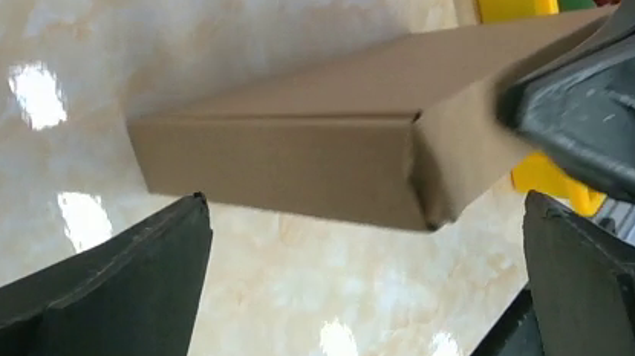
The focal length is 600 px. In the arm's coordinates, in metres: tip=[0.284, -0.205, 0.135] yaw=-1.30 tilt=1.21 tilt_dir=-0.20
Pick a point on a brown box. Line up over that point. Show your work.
Brown box: pixel (380, 135)
Spot straight below the gripper: (122, 207)
Offset right in the image ≈ 0.004 m
Offset up in the image ≈ 0.019 m
Image right, in the arm's axes = (cos(yaw), sin(yaw)) = (cos(-1.30), sin(-1.30)) = (0.267, -0.964)
Image up, in the arm's axes = (-sin(yaw), cos(yaw)) = (0.964, 0.267)
Move = offset right · image right + offset up · image up = 0.004 · (0.267, -0.964) + 0.019 · (0.964, 0.267) = (0.019, 0.001) m
New position = tip + move = (0.284, -0.205) + (0.019, 0.001) = (0.303, -0.204) m
Length of the move = √(0.019² + 0.001²) = 0.019 m
Already lined up (within 0.02 m)? 0.019 < 0.02, so yes
